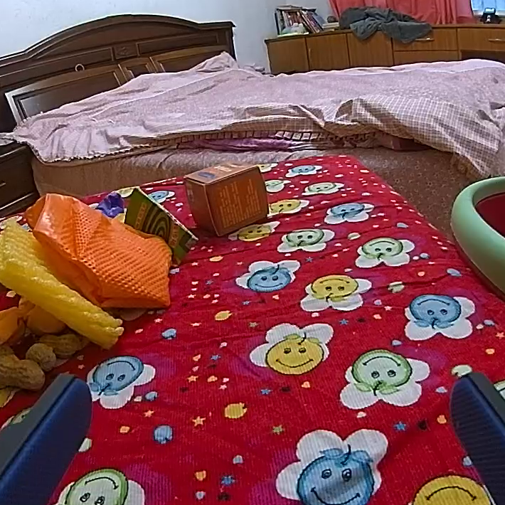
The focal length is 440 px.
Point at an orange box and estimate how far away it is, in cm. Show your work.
Location: (225, 196)
Endpoints: (190, 207), (265, 188)
Apparent span = √((265 - 190)² + (207 - 188)²) = 77 px
Actual span ≈ 6.1 cm
Distance = focal length · actual span / apparent span = 440 · 6.1 / 77 = 34.9 cm
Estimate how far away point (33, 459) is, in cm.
7.4
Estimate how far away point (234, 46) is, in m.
3.231
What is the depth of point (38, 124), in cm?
187.1
